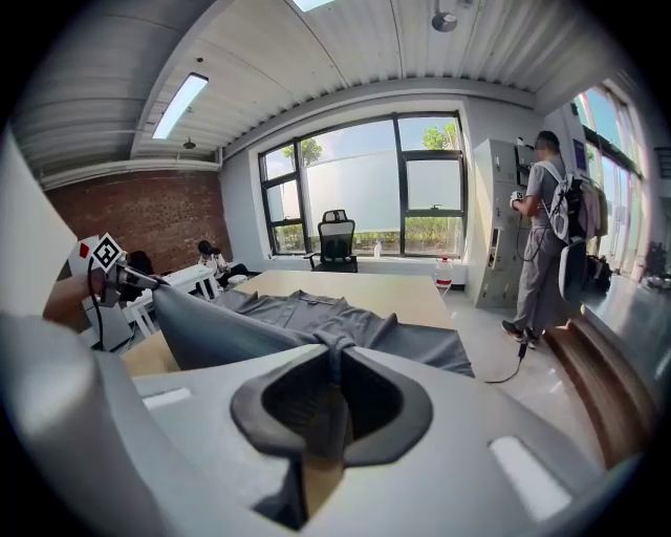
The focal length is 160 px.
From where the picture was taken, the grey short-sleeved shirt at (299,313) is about 1.7 ft away.
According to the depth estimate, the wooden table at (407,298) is 1.8 ft from the camera.
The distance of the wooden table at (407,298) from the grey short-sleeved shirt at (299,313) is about 1.3 ft.
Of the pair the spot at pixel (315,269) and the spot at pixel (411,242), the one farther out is the spot at pixel (411,242).
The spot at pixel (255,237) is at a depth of 10.0 ft.
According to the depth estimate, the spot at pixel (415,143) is 5.9 ft from the camera.
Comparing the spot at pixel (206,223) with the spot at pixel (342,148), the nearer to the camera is the spot at pixel (342,148).
